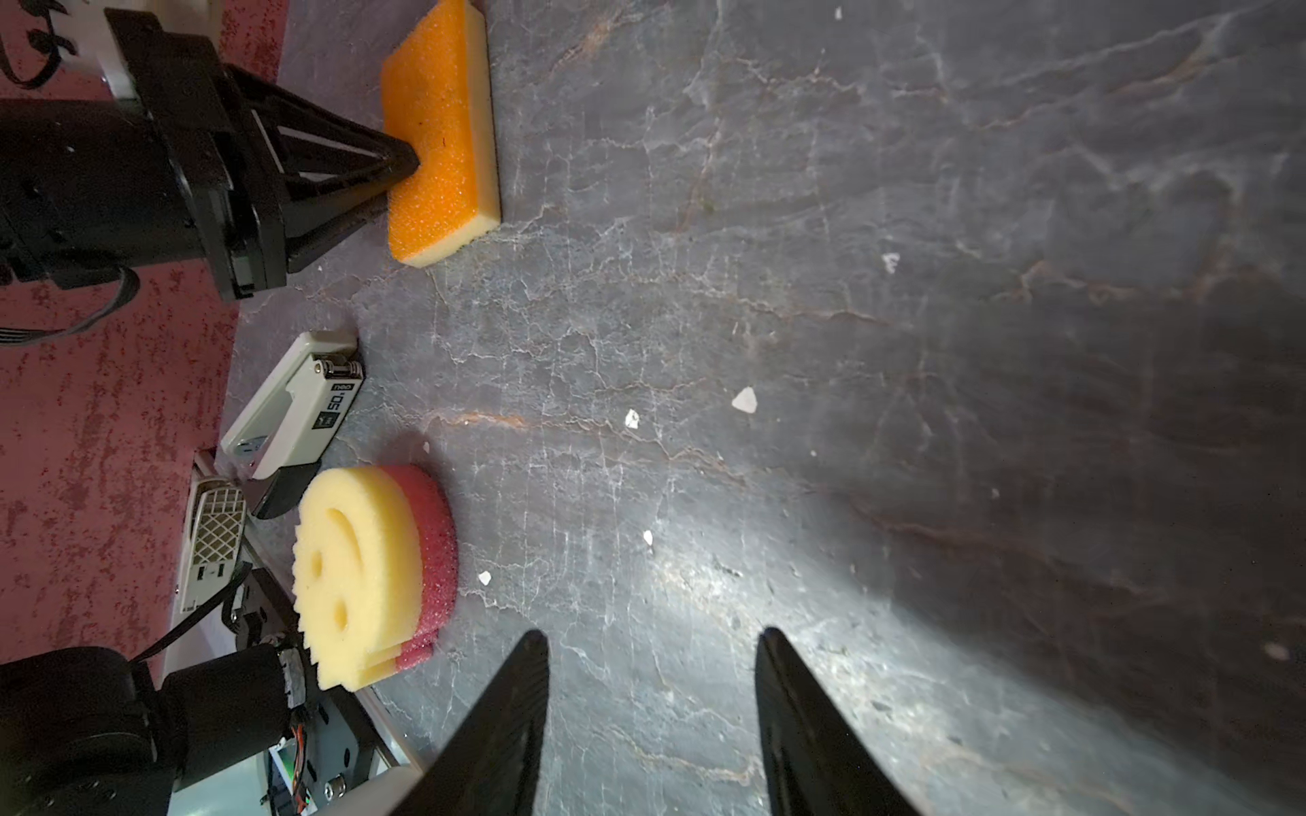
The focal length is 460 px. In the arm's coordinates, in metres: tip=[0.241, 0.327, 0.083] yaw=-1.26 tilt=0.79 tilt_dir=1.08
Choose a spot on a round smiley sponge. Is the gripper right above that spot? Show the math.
Round smiley sponge: at (374, 534)
Going straight down, the gripper lands at: (768, 576)
Error right in the picture ≈ -0.178 m
Error up in the picture ≈ -0.002 m
Picture right, in the arm's axes = (cos(yaw), sin(yaw)) = (cos(-1.26), sin(-1.26)) = (0.306, -0.952)
Picture up, in the arm's axes = (-sin(yaw), cos(yaw)) = (0.952, 0.306)
Move = error right * picture right + error up * picture up = -0.178 * (0.306, -0.952) + (-0.002) * (0.952, 0.306) = (-0.056, 0.169) m
New position = tip + move = (0.241, 0.327) + (-0.056, 0.169) = (0.185, 0.496) m
Distance to move = sqrt((-0.056)^2 + 0.169^2) = 0.178 m
Lined up (within 0.02 m)? 0.178 >= 0.02, so no
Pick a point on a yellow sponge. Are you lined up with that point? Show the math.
Yellow sponge: at (437, 69)
Going straight down, the gripper lands at: (768, 576)
Error right in the picture ≈ -0.164 m
Error up in the picture ≈ 0.221 m
Picture right, in the arm's axes = (cos(yaw), sin(yaw)) = (cos(-1.26), sin(-1.26)) = (0.306, -0.952)
Picture up, in the arm's axes = (-sin(yaw), cos(yaw)) = (0.952, 0.306)
Move = error right * picture right + error up * picture up = -0.164 * (0.306, -0.952) + 0.221 * (0.952, 0.306) = (0.160, 0.224) m
New position = tip + move = (0.241, 0.327) + (0.160, 0.224) = (0.401, 0.551) m
Distance to move = sqrt(0.160^2 + 0.224^2) = 0.275 m
Lined up (within 0.02 m)? 0.275 >= 0.02, so no
